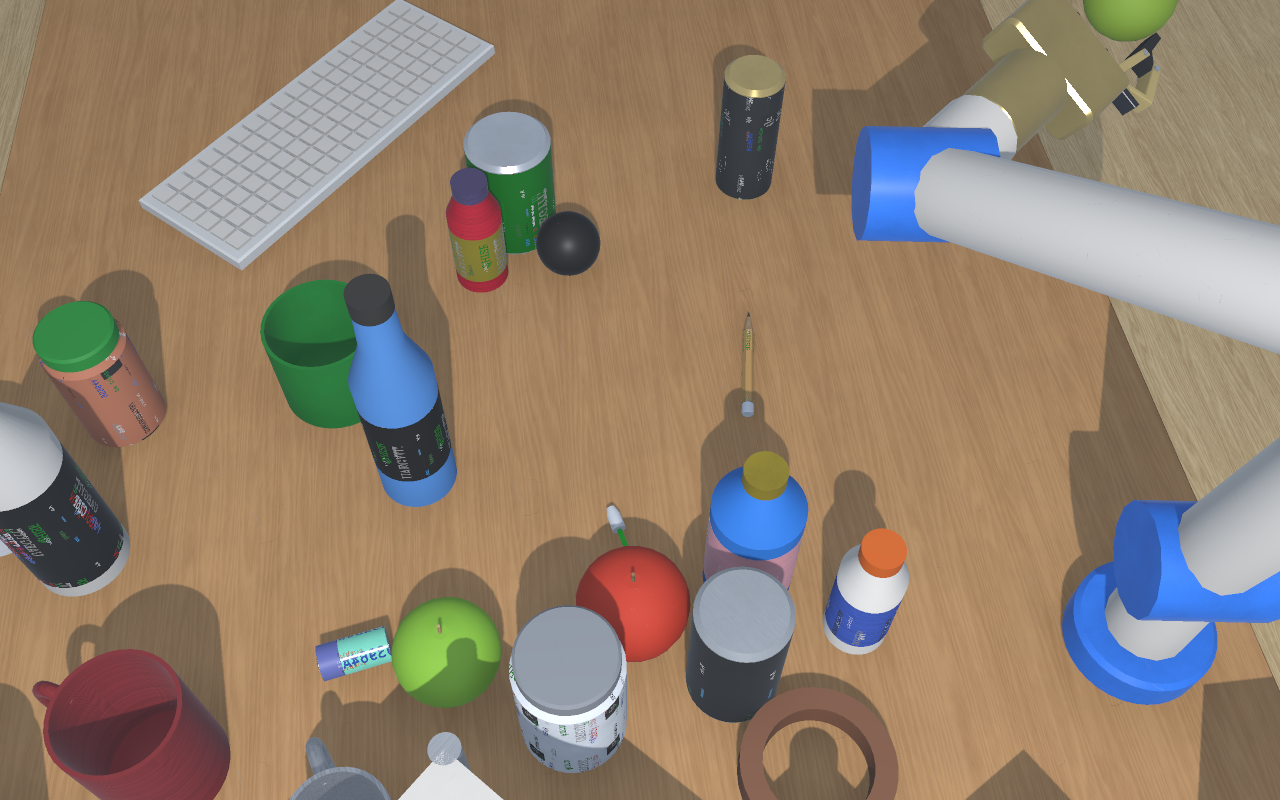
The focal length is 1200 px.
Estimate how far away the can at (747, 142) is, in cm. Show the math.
True size ~ 13.5 cm
Edges: (742, 199), (757, 55)
Size in the image = sqrt((757 - 742)**2 + (199 - 55)**2) = 145 px
Distance from the camera = focal length * true size / size in the image = 1200 * 13.5 / 145 = 111.7 cm
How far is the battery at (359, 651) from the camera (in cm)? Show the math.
True size ~ 5.1 cm
Edges: (318, 664), (389, 643)
Size in the image = sqrt((389 - 318)**2 + (664 - 643)**2) = 74 px
Distance from the camera = focal length * true size / size in the image = 1200 * 5.1 / 74 = 82.7 cm
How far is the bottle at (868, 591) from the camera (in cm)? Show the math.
True size ~ 4.6 cm
Edges: (836, 577), (899, 605)
Size in the image = sqrt((899 - 836)**2 + (605 - 577)**2) = 69 px
Distance from the camera = focal length * true size / size in the image = 1200 * 4.6 / 69 = 80.0 cm
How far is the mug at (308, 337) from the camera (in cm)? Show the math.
True size ~ 11.6 cm
Edges: (300, 284), (322, 427)
Size in the image = sqrt((322 - 300)**2 + (427 - 284)**2) = 145 px
Distance from the camera = focal length * true size / size in the image = 1200 * 11.6 / 145 = 96.0 cm
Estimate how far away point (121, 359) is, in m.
0.901
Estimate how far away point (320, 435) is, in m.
0.978
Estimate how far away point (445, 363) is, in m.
1.019
